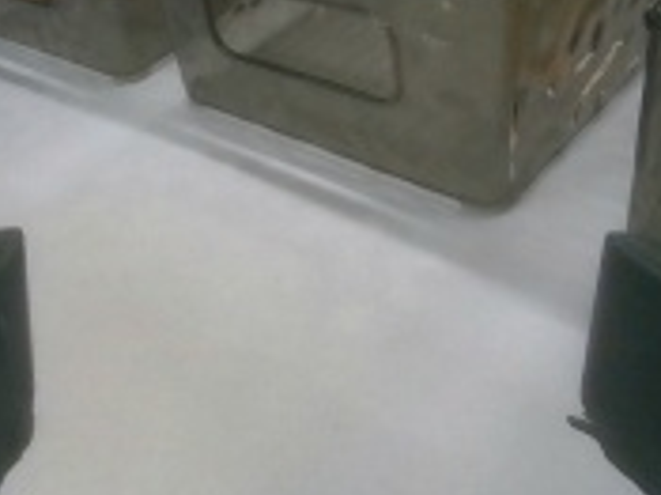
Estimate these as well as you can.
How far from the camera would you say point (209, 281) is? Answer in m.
0.258
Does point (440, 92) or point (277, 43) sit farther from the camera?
point (277, 43)
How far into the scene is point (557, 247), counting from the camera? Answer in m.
0.251
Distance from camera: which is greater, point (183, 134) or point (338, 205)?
point (183, 134)
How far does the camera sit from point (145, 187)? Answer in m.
0.300
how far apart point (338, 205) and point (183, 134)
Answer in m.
0.082
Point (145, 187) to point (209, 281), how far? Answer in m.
0.061
